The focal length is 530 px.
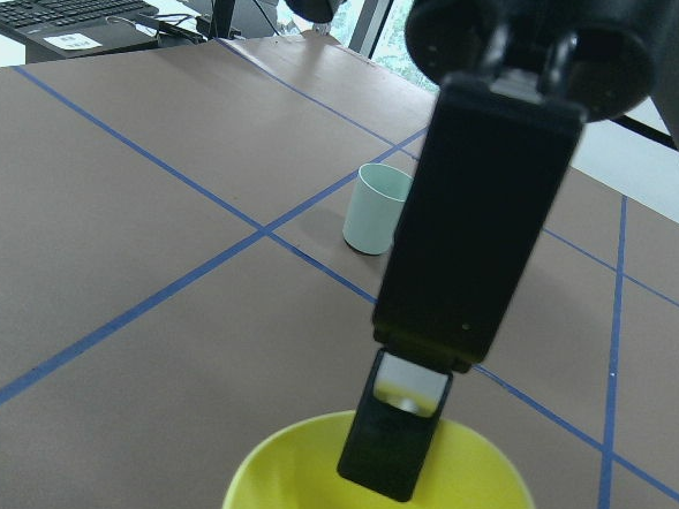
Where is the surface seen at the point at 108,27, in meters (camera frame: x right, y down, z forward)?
(-0.424, -0.419, 0.982)

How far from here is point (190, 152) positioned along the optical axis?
0.655 meters

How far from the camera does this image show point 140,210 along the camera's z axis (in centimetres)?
53.3

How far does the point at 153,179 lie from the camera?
58.4cm

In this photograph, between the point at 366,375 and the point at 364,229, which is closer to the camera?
the point at 366,375

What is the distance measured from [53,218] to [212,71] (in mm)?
475

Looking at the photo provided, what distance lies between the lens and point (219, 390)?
15.76 inches

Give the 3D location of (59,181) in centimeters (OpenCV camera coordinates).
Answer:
(-27.6, -7.2, 52.4)

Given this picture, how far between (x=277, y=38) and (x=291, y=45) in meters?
0.035

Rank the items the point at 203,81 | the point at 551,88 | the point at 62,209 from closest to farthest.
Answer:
the point at 551,88
the point at 62,209
the point at 203,81

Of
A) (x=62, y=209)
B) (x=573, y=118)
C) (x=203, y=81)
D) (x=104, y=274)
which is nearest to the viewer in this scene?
(x=573, y=118)

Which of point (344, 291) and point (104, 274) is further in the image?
point (344, 291)

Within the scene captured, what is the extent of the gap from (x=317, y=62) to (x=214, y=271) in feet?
2.398

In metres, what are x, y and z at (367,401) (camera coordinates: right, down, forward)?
(0.008, 0.043, 0.158)

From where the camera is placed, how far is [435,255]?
0.131m

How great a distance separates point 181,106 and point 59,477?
1.799ft

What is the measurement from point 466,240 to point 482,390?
414mm

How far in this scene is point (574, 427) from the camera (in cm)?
51.1

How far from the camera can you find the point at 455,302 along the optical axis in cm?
13.4

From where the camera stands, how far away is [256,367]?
0.430 m

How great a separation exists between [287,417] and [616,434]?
338 mm

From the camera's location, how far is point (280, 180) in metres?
0.680

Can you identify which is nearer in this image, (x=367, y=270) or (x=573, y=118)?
(x=573, y=118)
